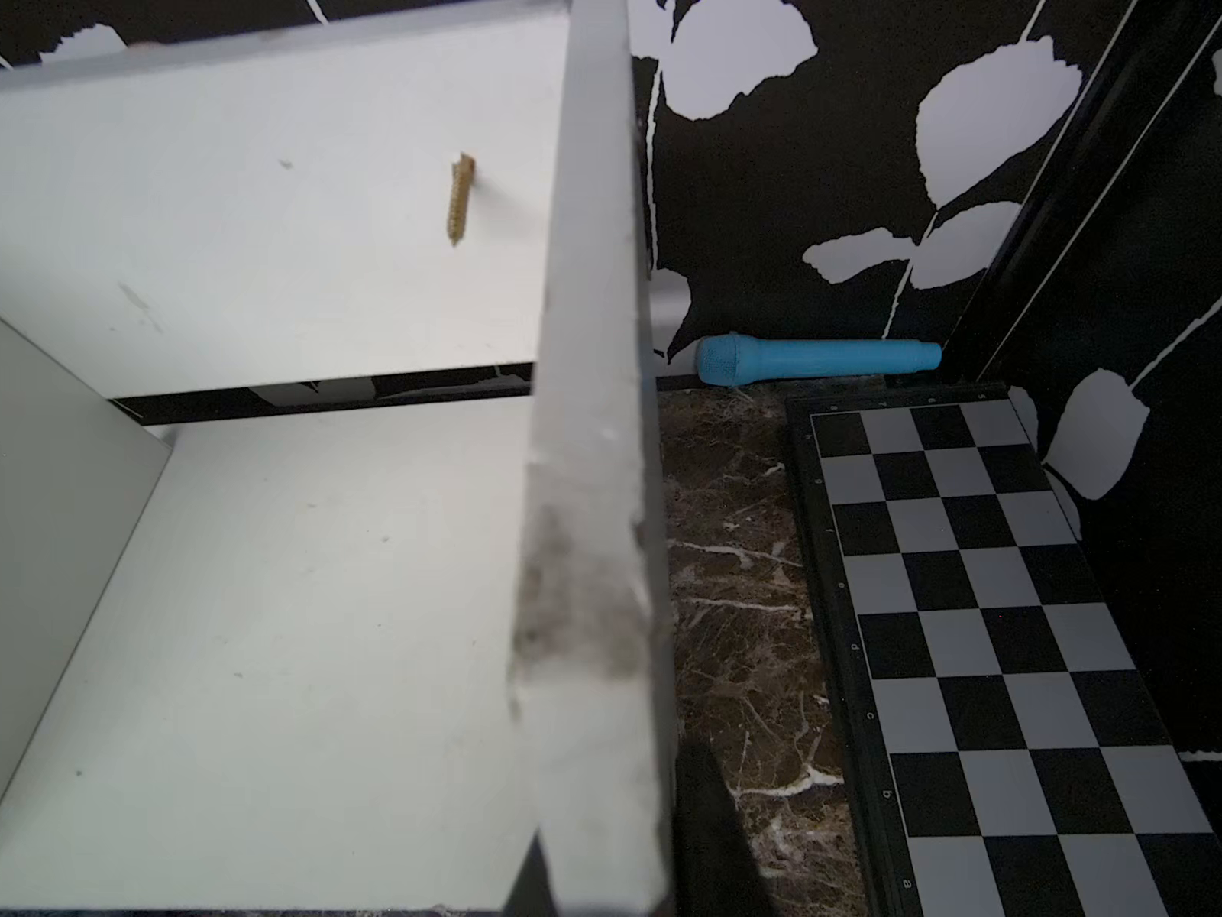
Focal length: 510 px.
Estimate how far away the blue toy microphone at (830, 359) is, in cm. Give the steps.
Actual span ≈ 23.2 cm
Edge pixels: (696, 359), (939, 359)
Span in pixels = 939 − 696 = 243 px
Distance = focal length × actual span / span in pixels = 510 × 23.2 / 243 = 48.7 cm
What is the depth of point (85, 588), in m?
0.167
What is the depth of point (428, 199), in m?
0.116
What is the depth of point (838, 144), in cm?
34.7
